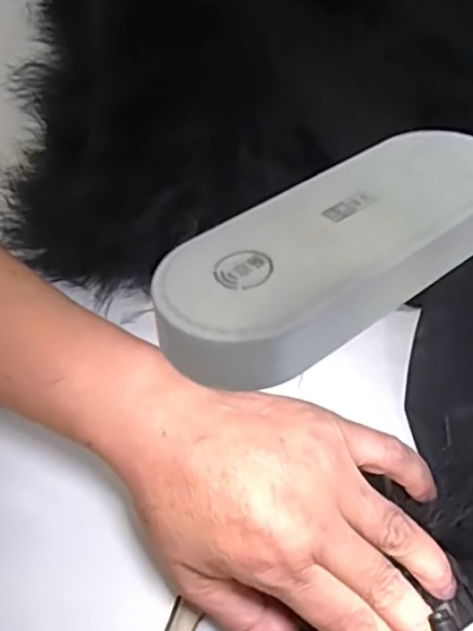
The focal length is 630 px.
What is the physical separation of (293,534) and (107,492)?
0.310 feet

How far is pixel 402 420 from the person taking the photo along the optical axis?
0.302 m

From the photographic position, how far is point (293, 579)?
223 mm

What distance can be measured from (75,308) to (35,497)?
0.085 m

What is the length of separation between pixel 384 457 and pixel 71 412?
0.124 m

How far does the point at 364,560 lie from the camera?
0.230 meters

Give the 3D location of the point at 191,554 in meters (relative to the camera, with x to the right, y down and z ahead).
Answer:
(-0.017, 0.088, 0.236)

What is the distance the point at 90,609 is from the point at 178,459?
77 millimetres

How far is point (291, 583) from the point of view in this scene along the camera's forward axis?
0.224 meters

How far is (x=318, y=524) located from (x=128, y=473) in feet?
0.243

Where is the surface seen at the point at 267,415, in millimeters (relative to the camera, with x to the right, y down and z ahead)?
(12, 39, 249)

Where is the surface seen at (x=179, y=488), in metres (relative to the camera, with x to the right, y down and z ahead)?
(-0.021, 0.065, 0.237)

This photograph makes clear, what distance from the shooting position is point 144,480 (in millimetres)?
242

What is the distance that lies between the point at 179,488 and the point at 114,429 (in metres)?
0.034

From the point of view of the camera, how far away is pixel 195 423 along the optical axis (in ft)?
0.810

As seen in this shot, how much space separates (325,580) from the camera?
0.225m

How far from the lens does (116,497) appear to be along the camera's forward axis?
0.908 ft

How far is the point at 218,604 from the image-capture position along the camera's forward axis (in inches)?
9.55
